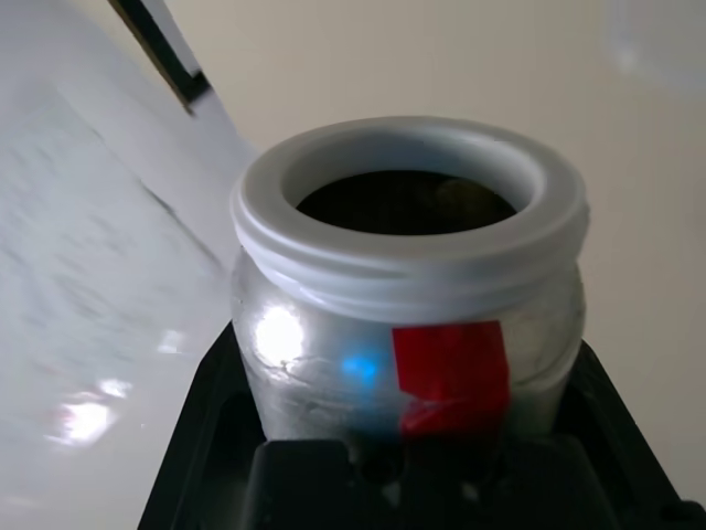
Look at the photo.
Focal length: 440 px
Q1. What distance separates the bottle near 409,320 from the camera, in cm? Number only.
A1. 6.4

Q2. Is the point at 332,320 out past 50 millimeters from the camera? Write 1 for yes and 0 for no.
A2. 1

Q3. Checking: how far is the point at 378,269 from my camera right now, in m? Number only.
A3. 0.061

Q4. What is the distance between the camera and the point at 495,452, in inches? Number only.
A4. 2.5

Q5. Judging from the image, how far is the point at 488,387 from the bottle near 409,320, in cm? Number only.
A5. 1.5

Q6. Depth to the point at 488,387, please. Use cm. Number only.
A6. 6.2

